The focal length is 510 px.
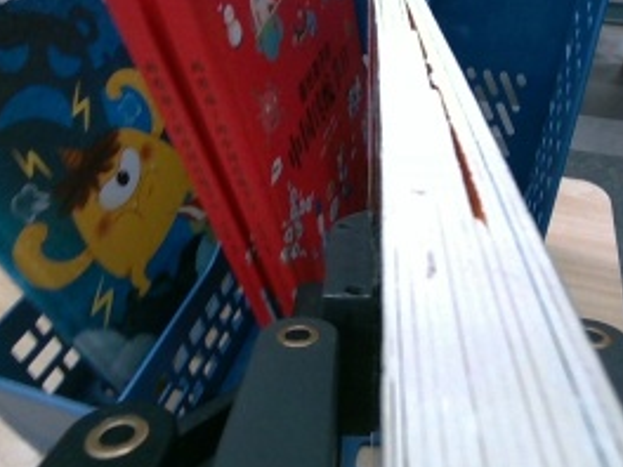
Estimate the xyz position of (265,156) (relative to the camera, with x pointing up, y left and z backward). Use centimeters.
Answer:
(3.0, 1.7, -20.2)

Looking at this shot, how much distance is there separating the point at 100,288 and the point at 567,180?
38.5 centimetres

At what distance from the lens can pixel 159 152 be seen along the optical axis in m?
0.300

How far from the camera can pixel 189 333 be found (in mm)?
276

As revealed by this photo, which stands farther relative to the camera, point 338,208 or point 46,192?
point 338,208

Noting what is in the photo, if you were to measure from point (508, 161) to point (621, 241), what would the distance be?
1.030 m

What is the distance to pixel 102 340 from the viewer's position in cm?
28.3

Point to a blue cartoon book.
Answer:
(46,163)

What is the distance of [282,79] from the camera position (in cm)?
21.4

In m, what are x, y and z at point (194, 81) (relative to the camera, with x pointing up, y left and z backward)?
(0.050, 0.038, -0.171)

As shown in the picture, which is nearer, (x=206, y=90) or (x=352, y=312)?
(x=352, y=312)

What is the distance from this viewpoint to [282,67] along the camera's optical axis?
8.42 inches

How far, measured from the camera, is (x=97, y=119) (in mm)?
263

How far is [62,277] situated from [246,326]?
0.125 meters

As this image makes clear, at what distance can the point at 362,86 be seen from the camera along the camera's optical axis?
0.331 metres

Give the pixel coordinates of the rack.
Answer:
(562, 45)

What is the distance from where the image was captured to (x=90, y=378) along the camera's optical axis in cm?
33.0

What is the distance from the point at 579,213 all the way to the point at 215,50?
358 millimetres

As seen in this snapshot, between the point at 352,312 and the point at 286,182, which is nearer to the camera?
the point at 352,312
